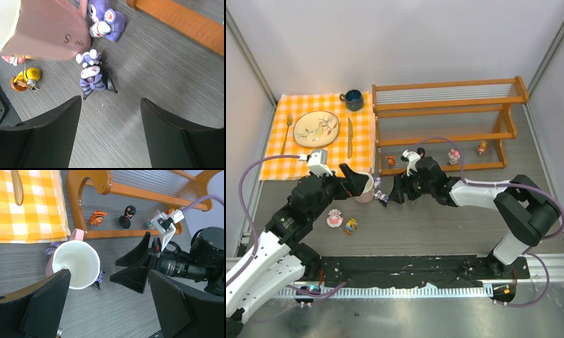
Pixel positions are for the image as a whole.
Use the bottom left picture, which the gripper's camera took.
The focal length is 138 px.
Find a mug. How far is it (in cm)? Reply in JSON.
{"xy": [75, 264], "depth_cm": 30.1}
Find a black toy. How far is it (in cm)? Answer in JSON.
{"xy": [128, 216], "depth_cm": 42.5}
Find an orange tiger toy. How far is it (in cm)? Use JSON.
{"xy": [97, 217], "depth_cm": 34.1}
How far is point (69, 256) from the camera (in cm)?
28.8
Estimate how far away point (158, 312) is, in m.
0.121
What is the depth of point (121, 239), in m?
0.445
